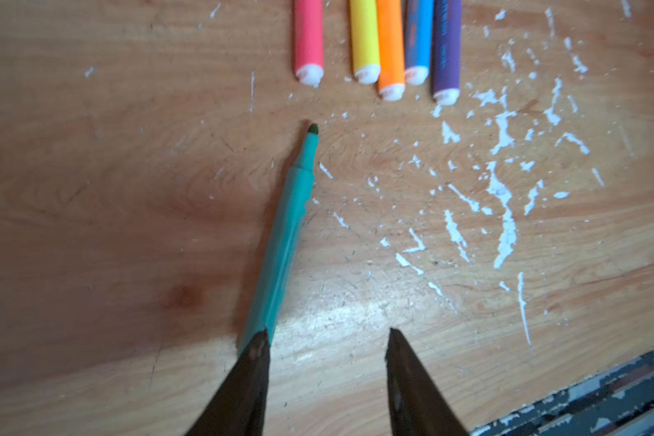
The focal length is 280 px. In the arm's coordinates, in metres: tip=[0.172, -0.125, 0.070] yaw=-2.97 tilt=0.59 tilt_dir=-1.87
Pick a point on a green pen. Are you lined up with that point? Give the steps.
Green pen: at (284, 237)
Going straight down, the gripper lands at: (287, 292)
Error right in the picture: about -0.004 m
Error up in the picture: about 0.029 m
Picture right, in the arm's axes = (cos(yaw), sin(yaw)) = (cos(-2.97), sin(-2.97)) = (-0.985, -0.171)
Picture up, in the arm's axes = (-sin(yaw), cos(yaw)) = (0.171, -0.985)
Move = error right * picture right + error up * picture up = -0.004 * (-0.985, -0.171) + 0.029 * (0.171, -0.985) = (0.009, -0.028) m
New position = tip + move = (0.172, -0.125) + (0.009, -0.028) = (0.181, -0.153) m
Length of the move = sqrt(0.009^2 + (-0.028)^2) = 0.029 m
Lined up (within 0.02 m)? 0.029 >= 0.02, so no
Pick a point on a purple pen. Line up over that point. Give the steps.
Purple pen: at (449, 2)
Going straight down, the gripper lands at: (287, 292)
Error right in the picture: about 0.102 m
Error up in the picture: about 0.168 m
Picture right, in the arm's axes = (cos(yaw), sin(yaw)) = (cos(-2.97), sin(-2.97)) = (-0.985, -0.171)
Picture up, in the arm's axes = (-sin(yaw), cos(yaw)) = (0.171, -0.985)
Move = error right * picture right + error up * picture up = 0.102 * (-0.985, -0.171) + 0.168 * (0.171, -0.985) = (-0.072, -0.183) m
New position = tip + move = (0.172, -0.125) + (-0.072, -0.183) = (0.100, -0.308) m
Length of the move = sqrt((-0.072)^2 + (-0.183)^2) = 0.197 m
Lined up to begin with (within 0.02 m)? 0.197 >= 0.02, so no
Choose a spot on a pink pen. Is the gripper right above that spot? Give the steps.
Pink pen: at (309, 50)
Going straight down, the gripper lands at: (287, 292)
Error right in the picture: about 0.008 m
Error up in the picture: about 0.123 m
Picture right, in the arm's axes = (cos(yaw), sin(yaw)) = (cos(-2.97), sin(-2.97)) = (-0.985, -0.171)
Picture up, in the arm's axes = (-sin(yaw), cos(yaw)) = (0.171, -0.985)
Move = error right * picture right + error up * picture up = 0.008 * (-0.985, -0.171) + 0.123 * (0.171, -0.985) = (0.013, -0.123) m
New position = tip + move = (0.172, -0.125) + (0.013, -0.123) = (0.185, -0.248) m
Length of the move = sqrt(0.013^2 + (-0.123)^2) = 0.124 m
Lined up (within 0.02 m)? 0.124 >= 0.02, so no
